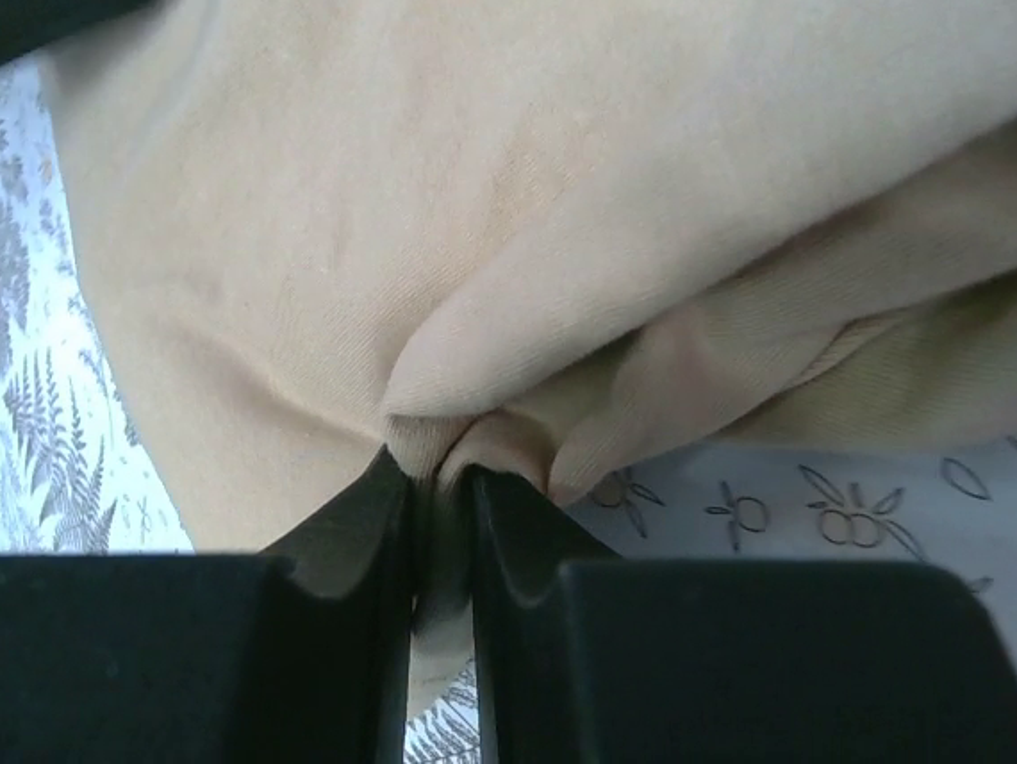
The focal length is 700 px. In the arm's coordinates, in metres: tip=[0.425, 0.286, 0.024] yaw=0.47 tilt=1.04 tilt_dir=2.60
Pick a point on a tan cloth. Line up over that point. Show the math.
Tan cloth: pixel (421, 170)
Going straight down, the gripper lands at: (445, 433)
Error right in the image ≈ 0.006 m, ignoring height (the point only appears left of the landing spot because of the viewpoint)
Error up in the image ≈ 0.053 m
Image right, in the arm's axes = (cos(yaw), sin(yaw)) = (cos(0.47), sin(0.47)) = (0.892, 0.453)
Image up, in the arm's axes = (-sin(yaw), cos(yaw)) = (-0.453, 0.892)
Move = error right * image right + error up * image up = 0.006 * (0.892, 0.453) + 0.053 * (-0.453, 0.892) = (-0.019, 0.050) m
Goal = tip + move = (0.425, 0.286) + (-0.019, 0.050) = (0.406, 0.336) m
Length of the move = sqrt((-0.019)^2 + 0.050^2) = 0.053 m
Lined up before moving (within 0.02 m)? 0.053 >= 0.02, so no
